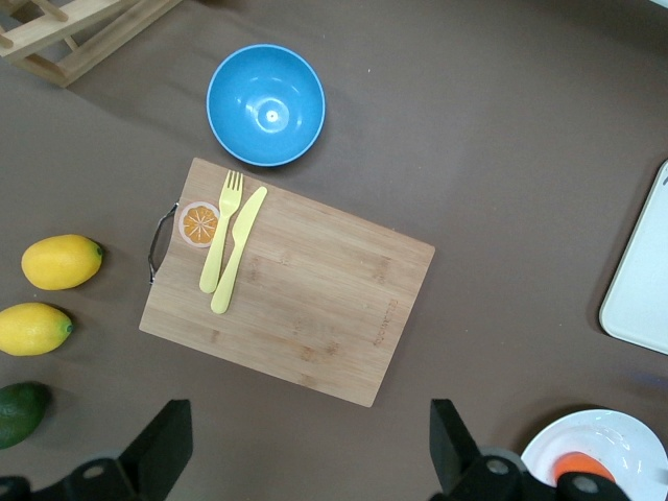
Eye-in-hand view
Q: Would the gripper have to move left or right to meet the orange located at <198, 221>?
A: Left
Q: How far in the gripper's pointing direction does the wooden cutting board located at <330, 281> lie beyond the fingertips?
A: Around 36.7 cm
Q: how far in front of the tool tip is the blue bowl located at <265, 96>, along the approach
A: Around 35.5 cm
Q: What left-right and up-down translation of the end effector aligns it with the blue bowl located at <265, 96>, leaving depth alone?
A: 7.9 cm left and 22.8 cm up
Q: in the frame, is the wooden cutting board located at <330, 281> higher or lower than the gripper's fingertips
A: Higher
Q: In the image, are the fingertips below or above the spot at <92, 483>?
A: Above
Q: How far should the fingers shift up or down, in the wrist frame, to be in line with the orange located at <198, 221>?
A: 7.3 cm up
